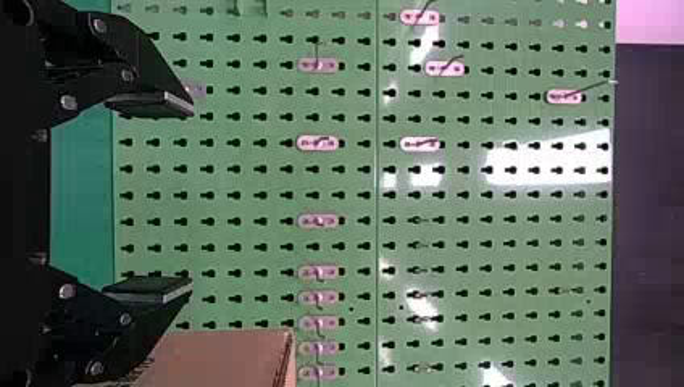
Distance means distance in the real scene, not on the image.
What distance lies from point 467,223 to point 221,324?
577mm

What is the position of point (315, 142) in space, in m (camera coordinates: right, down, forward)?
(-0.054, -0.113, 0.740)

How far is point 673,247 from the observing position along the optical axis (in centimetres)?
90.9

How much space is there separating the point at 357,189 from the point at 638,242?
76.2 centimetres

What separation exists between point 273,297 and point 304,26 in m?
0.581

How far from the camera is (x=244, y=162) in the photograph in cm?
73.4

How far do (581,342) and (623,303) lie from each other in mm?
217

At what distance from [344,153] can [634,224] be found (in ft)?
2.568

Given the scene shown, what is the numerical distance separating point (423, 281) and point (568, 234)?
0.353 m

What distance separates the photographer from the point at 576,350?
798mm

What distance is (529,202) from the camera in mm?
781

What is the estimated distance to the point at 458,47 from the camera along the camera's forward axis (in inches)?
29.89

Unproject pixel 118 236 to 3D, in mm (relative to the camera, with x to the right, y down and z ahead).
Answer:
(-465, 84, 722)

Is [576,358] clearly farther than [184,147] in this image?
Yes

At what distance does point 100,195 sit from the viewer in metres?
0.707

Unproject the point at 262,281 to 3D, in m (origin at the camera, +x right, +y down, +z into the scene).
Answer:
(-0.169, 0.183, 0.745)

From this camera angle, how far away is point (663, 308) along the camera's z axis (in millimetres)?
913

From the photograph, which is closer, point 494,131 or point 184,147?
point 184,147

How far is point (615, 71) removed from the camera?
85.1cm

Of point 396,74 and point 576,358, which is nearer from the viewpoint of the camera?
point 396,74

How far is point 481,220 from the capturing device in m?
0.783
